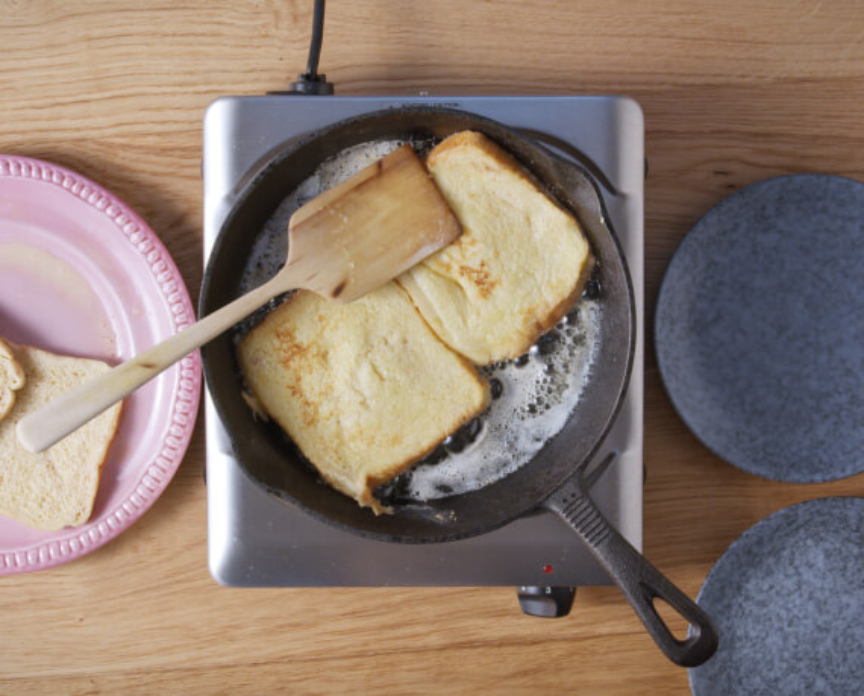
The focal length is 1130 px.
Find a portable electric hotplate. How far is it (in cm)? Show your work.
Pixel: (494, 554)
Endpoints: (399, 581), (472, 99)
Size in the image = √((472 − 399)² + (581 − 99)²) = 487 px
True size ≈ 31.2 cm
Depth = focal length × true size ÷ size in the image = 1130 × 31.2 ÷ 487 = 72.4 cm
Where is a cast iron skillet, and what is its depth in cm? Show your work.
Pixel: (532, 475)
Endpoints: (259, 170), (710, 652)
Size in the image = √((710 − 259)² + (652 − 170)²) = 660 px
True size ≈ 39.2 cm
Depth = focal length × true size ÷ size in the image = 1130 × 39.2 ÷ 660 = 67.1 cm
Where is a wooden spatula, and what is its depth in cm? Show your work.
Pixel: (316, 261)
Endpoints: (21, 443), (437, 188)
Size in the image = √((437 − 21)² + (443 − 188)²) = 488 px
True size ≈ 28.2 cm
Depth = focal length × true size ÷ size in the image = 1130 × 28.2 ÷ 488 = 65.3 cm
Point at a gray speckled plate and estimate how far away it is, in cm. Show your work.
Pixel: (770, 329)
Endpoints: (770, 478), (773, 181)
Size in the image = √((773 − 770)² + (478 − 181)²) = 297 px
True size ≈ 19.8 cm
Depth = focal length × true size ÷ size in the image = 1130 × 19.8 ÷ 297 = 75.3 cm
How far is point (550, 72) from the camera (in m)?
0.774
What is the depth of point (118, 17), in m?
0.776
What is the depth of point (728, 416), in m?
0.751
